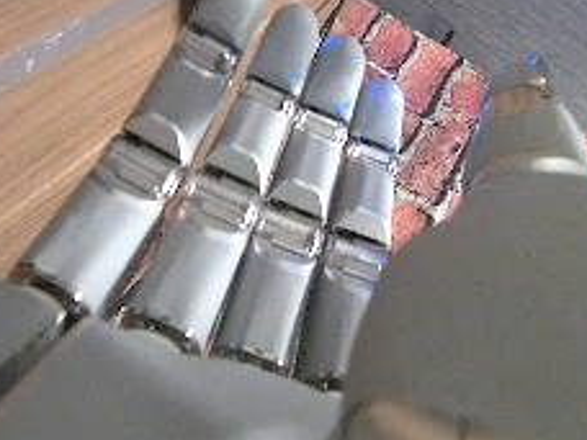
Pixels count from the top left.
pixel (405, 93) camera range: 81 cm
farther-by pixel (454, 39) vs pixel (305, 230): 165 cm
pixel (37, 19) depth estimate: 26 cm
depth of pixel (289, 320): 10 cm
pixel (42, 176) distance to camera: 34 cm
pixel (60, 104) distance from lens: 32 cm
